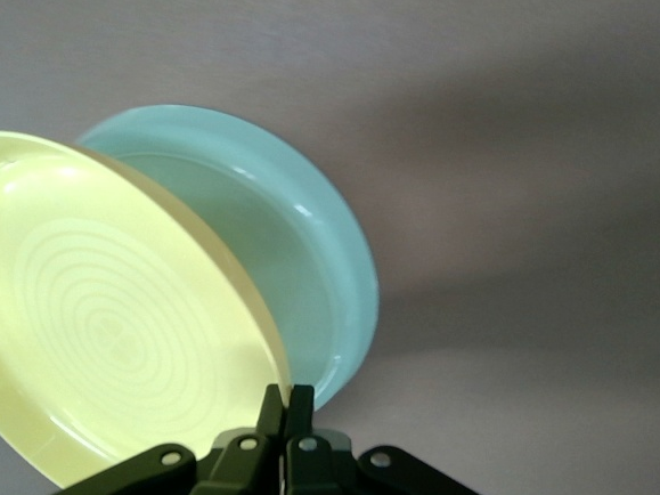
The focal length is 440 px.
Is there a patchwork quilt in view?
No
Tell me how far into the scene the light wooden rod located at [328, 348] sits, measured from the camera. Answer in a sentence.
No light wooden rod in view, so I can't say.
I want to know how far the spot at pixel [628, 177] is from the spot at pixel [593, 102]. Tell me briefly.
approx 31 mm
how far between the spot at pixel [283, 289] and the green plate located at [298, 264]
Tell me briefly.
Around 14 mm, point to point.
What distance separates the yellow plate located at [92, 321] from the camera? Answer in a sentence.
I'd say 183 mm.
